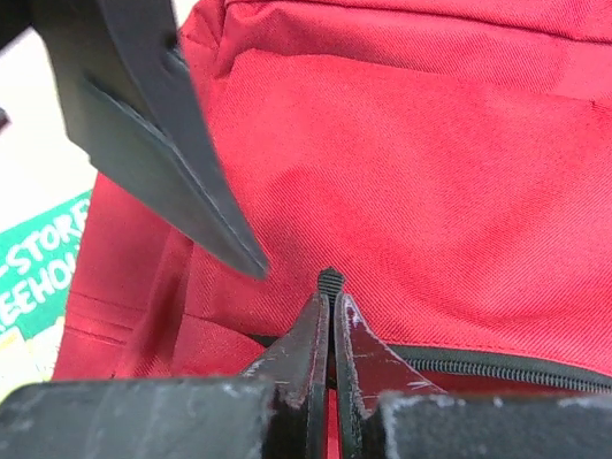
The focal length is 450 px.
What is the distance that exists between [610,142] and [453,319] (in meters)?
0.125

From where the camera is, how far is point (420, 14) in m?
0.228

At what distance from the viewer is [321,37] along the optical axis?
234 mm

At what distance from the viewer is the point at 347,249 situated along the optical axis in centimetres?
19.7

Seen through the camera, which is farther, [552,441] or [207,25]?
[207,25]

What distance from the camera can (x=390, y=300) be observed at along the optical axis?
0.184 metres

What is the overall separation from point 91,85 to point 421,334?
0.136 m

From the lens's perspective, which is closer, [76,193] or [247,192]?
[247,192]

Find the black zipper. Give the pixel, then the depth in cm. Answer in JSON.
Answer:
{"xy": [513, 372], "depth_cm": 15.9}

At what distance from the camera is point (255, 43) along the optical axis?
9.32 inches

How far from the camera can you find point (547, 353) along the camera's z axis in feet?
0.536

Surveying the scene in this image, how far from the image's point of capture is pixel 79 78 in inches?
4.22

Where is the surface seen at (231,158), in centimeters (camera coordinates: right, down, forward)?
(-3.6, -3.5, 22.5)

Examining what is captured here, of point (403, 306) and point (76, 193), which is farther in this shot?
point (76, 193)

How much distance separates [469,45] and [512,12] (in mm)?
25

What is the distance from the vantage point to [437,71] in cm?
23.4

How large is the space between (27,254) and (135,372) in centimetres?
12.5

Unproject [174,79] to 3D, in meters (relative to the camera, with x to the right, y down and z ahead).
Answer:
(-0.030, -0.034, 0.106)
